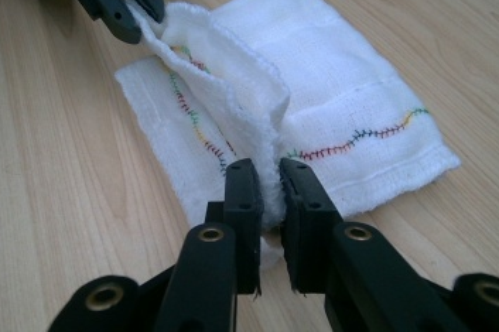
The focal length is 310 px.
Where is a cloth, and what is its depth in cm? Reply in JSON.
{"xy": [267, 85], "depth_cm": 10.9}
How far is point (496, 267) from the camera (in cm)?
13.7
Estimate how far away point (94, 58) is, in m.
0.197
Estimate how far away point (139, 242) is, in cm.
13.9
